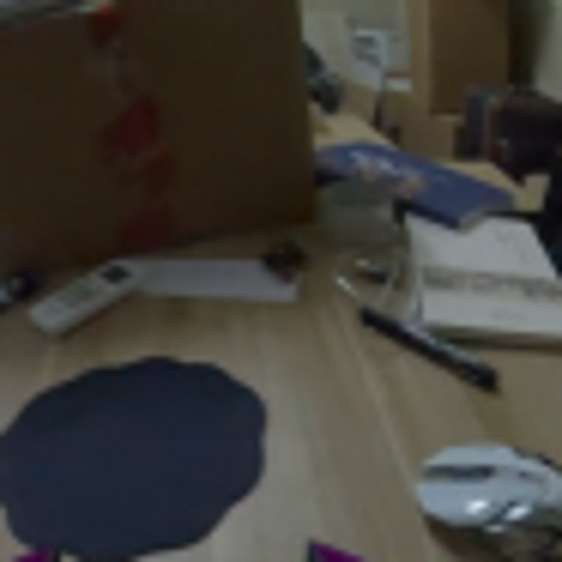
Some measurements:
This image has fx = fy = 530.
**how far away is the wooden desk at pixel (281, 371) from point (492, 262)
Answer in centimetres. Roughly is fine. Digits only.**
28

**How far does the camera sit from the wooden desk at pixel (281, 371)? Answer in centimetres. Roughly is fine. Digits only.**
44

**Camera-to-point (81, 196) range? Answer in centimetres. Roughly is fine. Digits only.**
58

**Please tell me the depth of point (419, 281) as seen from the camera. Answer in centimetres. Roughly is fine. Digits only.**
53

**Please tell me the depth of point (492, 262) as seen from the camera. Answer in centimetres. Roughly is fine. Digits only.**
56

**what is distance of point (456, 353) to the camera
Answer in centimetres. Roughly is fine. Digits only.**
43

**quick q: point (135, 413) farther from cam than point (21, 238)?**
No

